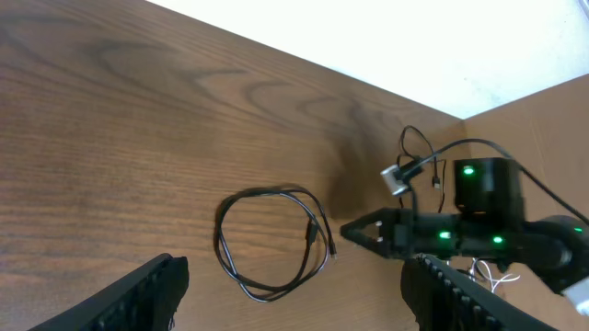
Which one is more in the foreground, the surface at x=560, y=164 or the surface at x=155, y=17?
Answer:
Closer: the surface at x=155, y=17
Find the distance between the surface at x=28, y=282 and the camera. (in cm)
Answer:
It's roughly 26.8 centimetres from the lens.
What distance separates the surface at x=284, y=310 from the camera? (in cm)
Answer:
Somewhere near 41.5 centimetres.
